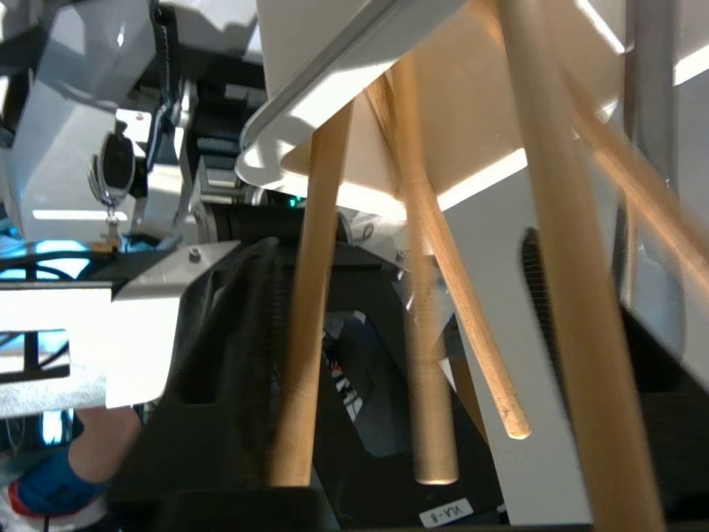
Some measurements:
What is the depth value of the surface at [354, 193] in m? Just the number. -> 0.142
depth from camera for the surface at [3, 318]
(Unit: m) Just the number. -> 0.346
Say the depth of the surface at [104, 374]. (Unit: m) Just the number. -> 0.409
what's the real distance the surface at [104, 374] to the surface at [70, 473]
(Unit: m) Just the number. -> 0.996
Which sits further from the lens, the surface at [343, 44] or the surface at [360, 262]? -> surface at [360, 262]
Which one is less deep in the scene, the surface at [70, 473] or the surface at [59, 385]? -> surface at [59, 385]
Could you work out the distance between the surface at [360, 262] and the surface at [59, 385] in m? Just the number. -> 0.286
